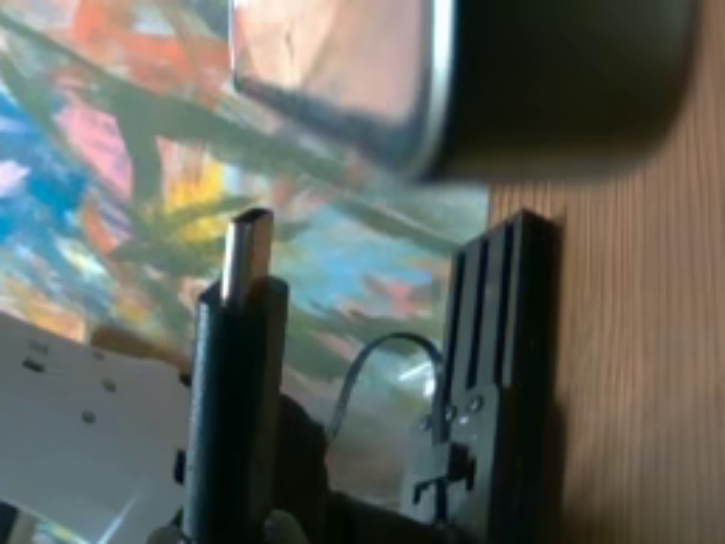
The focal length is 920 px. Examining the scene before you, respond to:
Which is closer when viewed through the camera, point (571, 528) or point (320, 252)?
point (571, 528)

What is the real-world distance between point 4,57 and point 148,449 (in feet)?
2.811

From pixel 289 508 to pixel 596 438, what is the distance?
14.6 centimetres

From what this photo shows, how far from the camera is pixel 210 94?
1.037 m

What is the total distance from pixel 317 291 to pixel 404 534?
0.958 m

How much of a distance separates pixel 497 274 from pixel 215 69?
1.988 feet

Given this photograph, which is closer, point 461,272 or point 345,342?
point 461,272

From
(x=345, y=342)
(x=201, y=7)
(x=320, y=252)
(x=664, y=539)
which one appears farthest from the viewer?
(x=345, y=342)

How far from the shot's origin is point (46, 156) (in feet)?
3.867

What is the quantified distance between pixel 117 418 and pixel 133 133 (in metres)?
0.852

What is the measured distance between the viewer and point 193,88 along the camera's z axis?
1.032 m

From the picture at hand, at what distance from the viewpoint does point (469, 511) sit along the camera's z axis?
1.367 ft

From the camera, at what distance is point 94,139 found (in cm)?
113.5

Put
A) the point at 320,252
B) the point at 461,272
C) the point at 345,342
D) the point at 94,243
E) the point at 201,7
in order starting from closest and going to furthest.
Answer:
the point at 461,272, the point at 201,7, the point at 320,252, the point at 94,243, the point at 345,342

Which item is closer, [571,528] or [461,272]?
[571,528]

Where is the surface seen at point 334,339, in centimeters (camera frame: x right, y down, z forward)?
(-5.0, 10.5, 144.3)

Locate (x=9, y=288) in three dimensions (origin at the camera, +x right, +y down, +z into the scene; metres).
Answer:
(-0.609, 0.030, 1.510)

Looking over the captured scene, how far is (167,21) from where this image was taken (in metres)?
0.951

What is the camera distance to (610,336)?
17.06 inches

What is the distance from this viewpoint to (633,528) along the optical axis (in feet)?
1.240

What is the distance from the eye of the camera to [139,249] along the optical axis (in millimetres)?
1334

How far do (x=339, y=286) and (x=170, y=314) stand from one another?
33.0cm

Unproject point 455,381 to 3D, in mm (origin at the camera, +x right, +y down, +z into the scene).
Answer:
(45, 56, 482)
